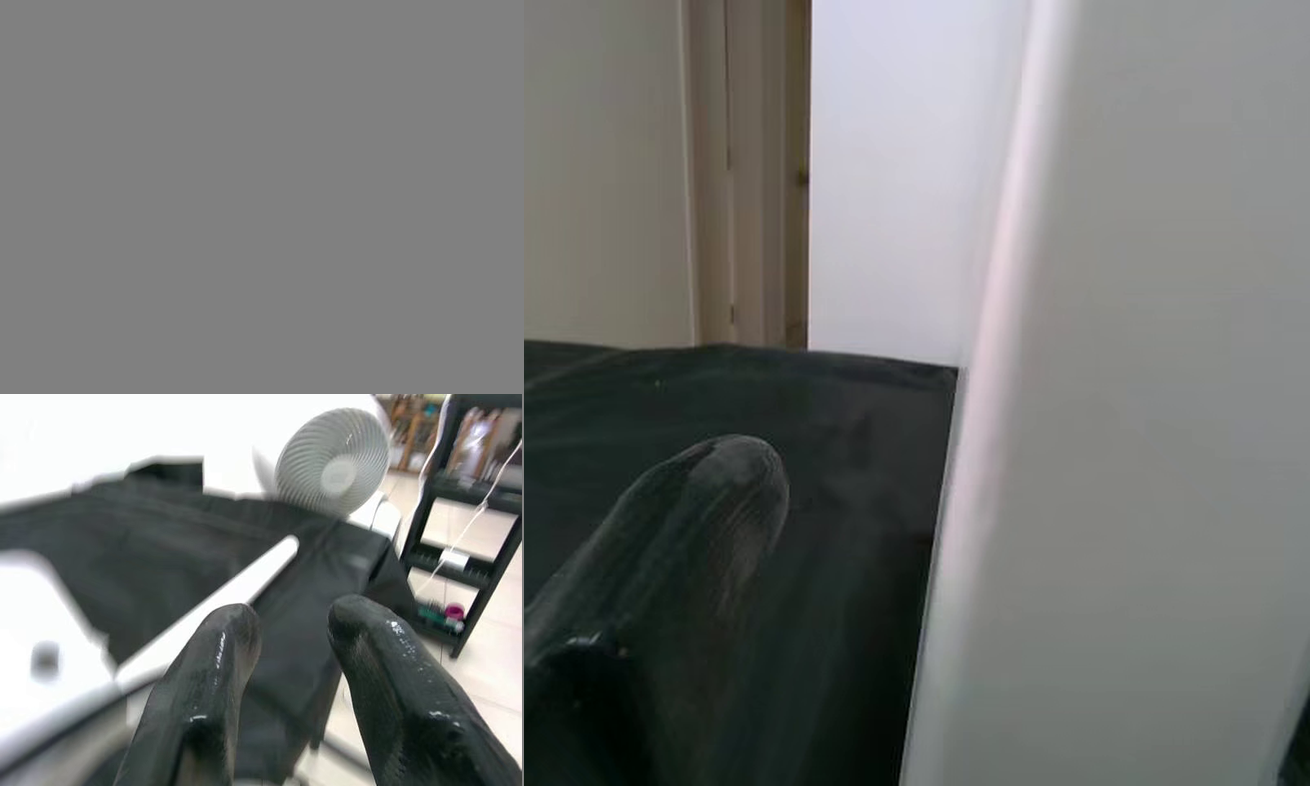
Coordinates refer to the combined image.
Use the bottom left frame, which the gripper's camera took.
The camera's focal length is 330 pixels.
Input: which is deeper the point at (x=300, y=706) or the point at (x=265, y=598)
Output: the point at (x=265, y=598)
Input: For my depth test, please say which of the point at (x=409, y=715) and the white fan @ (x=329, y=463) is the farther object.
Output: the white fan @ (x=329, y=463)
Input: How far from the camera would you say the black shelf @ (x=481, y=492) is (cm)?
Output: ~102.9 cm
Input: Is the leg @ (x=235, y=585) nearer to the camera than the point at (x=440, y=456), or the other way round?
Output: the leg @ (x=235, y=585)
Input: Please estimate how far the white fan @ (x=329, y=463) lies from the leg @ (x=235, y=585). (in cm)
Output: ~39.4 cm
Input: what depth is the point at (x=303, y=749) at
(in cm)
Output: ~25.7 cm
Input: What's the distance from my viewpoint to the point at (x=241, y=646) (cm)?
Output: ~8.2 cm
